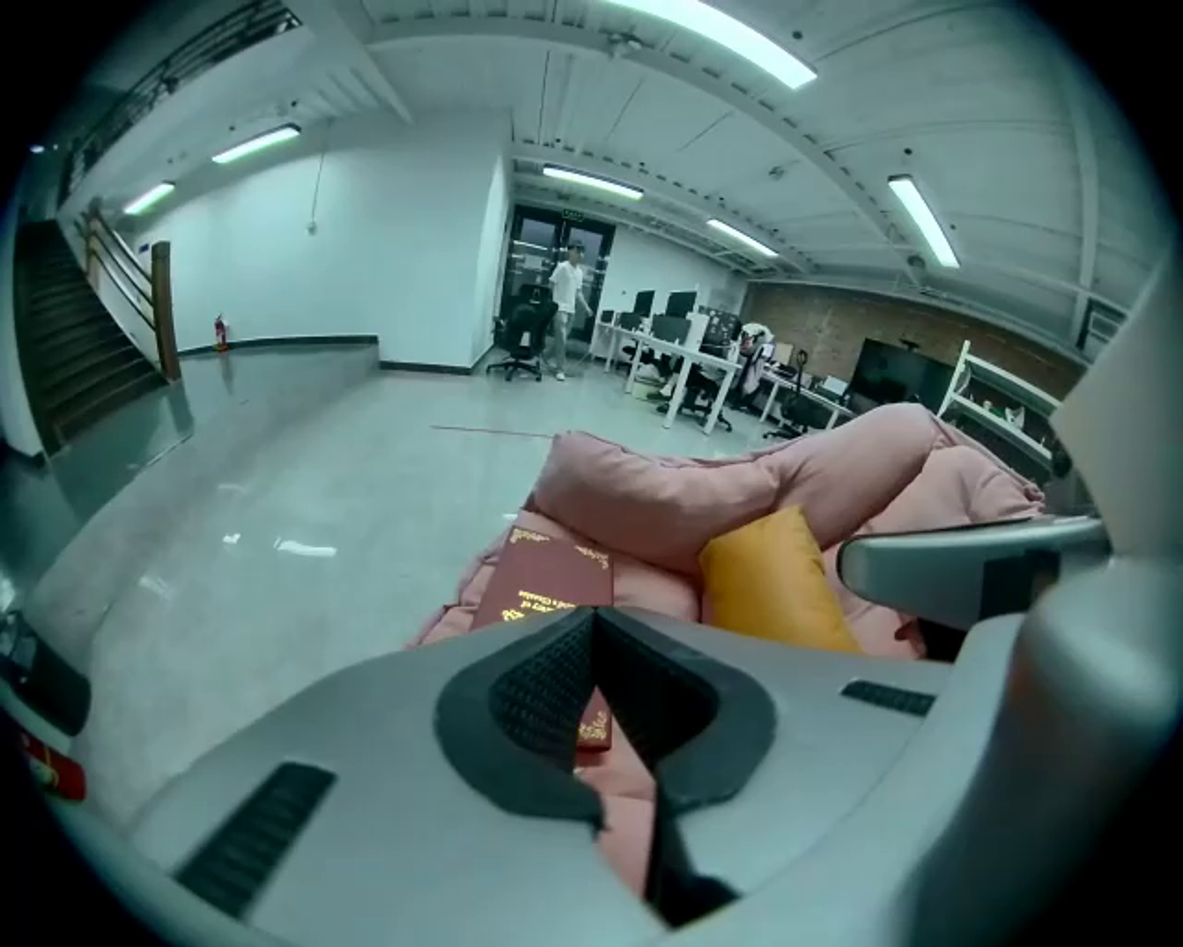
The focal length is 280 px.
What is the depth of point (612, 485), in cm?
44.6
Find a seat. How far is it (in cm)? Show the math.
Location: (524, 337)
Opposite edges: (501, 334), (545, 344)
Size in the image = sqrt((545 - 501)^2 + (344 - 334)^2) = 45 px
Physical size ≈ 44.8 cm
Distance = focal length * physical size / size in the image = 280 * 44.8 / 45 = 278.8 cm
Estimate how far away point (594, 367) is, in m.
4.468
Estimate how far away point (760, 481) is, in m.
0.411
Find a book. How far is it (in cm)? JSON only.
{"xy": [544, 574], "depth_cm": 36.7}
